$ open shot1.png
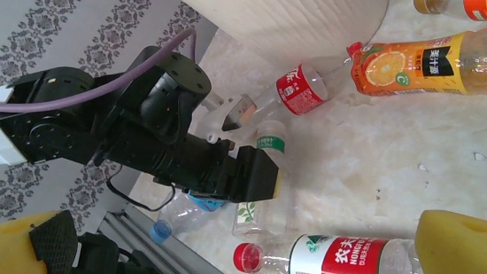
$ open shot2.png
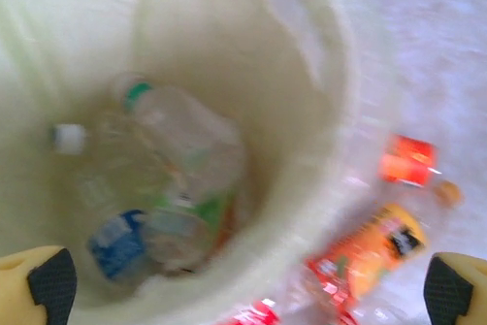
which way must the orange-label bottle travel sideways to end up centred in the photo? left
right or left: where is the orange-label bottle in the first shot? right
